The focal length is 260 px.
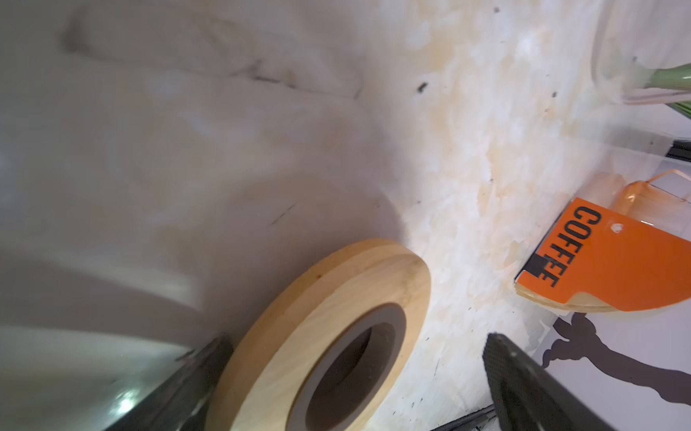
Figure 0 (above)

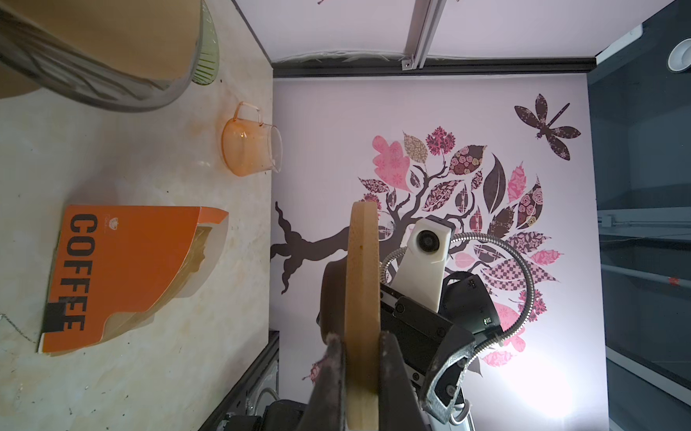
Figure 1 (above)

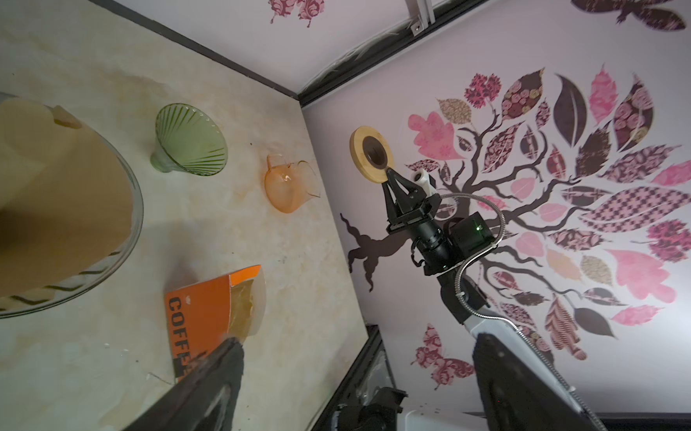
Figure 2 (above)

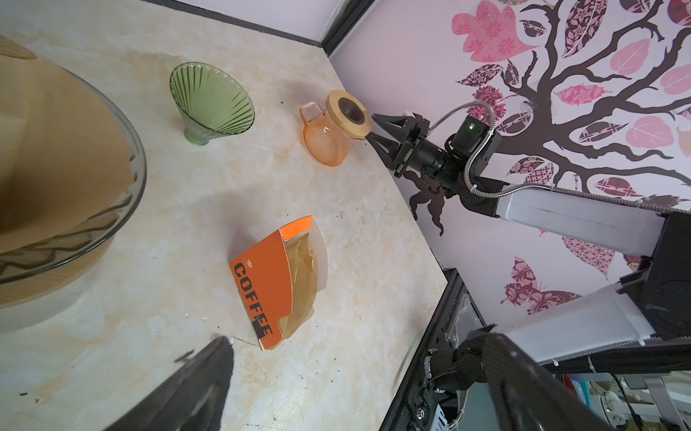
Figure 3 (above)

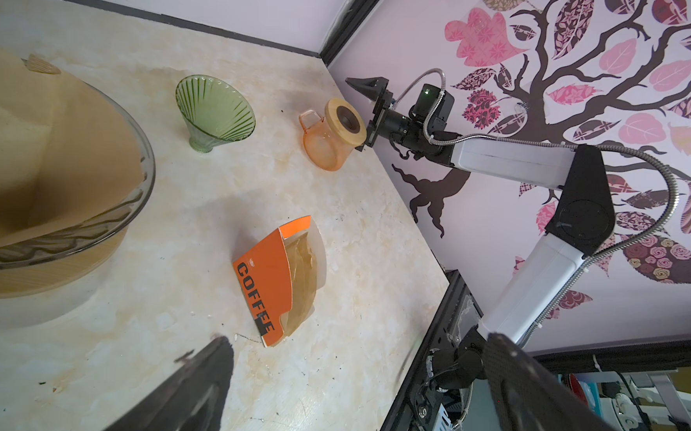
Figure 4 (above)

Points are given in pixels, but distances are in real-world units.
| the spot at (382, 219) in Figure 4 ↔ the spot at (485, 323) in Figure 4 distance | 29.5 cm. |
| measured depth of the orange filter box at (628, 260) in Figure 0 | 23.1 cm. |
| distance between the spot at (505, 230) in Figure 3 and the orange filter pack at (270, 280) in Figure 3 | 62.0 cm. |
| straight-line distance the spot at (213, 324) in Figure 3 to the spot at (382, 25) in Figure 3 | 74.4 cm. |
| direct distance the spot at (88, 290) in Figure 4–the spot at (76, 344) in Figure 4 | 4.3 cm. |
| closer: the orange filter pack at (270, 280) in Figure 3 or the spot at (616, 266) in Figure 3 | The orange filter pack at (270, 280) in Figure 3. |
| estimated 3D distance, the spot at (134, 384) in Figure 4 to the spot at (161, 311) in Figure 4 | 6.2 cm. |
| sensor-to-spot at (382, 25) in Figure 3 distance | 67.8 cm. |
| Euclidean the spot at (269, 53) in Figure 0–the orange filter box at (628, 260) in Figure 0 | 33.6 cm. |
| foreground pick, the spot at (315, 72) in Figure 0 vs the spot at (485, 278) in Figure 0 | The spot at (315, 72) in Figure 0. |
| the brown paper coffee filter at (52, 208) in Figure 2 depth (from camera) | 17.7 cm. |
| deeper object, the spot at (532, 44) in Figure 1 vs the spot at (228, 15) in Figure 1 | The spot at (532, 44) in Figure 1. |
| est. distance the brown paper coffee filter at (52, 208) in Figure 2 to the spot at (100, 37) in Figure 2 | 32.5 cm. |
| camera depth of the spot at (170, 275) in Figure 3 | 29.9 cm. |
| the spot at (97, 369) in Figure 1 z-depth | 27.0 cm. |
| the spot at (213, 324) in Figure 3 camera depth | 31.0 cm. |
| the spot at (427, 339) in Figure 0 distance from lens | 20.9 cm. |
